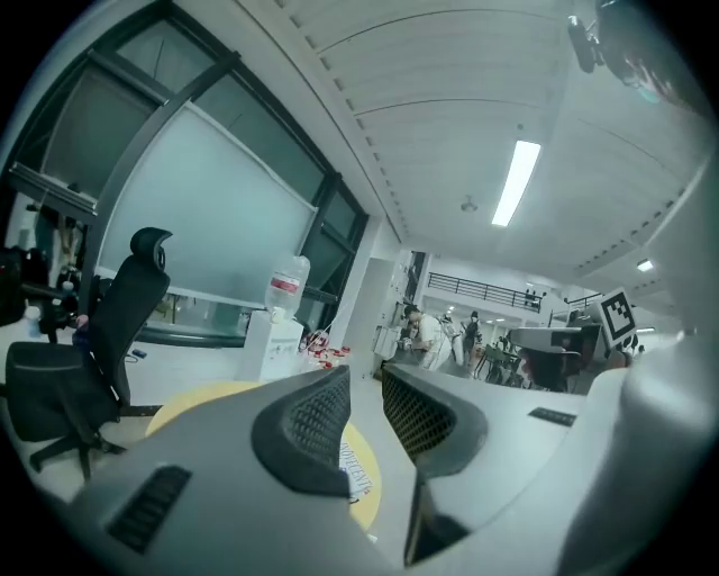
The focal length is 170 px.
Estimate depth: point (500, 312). 6875 mm.
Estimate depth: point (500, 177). 1356 mm.
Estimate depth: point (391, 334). 2389 mm.
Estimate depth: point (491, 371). 3243 mm.
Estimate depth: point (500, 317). 6841 mm.
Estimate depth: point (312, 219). 1794 mm.
